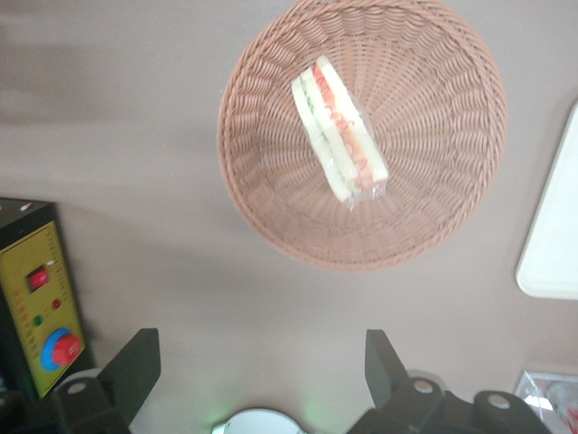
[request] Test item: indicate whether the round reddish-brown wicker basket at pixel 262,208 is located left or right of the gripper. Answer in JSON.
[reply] {"value": "left"}
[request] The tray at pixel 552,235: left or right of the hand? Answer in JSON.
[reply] {"value": "right"}
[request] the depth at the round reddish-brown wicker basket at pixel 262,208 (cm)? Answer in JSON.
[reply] {"value_cm": 42}
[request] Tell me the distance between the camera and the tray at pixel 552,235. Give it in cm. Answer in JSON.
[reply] {"value_cm": 44}
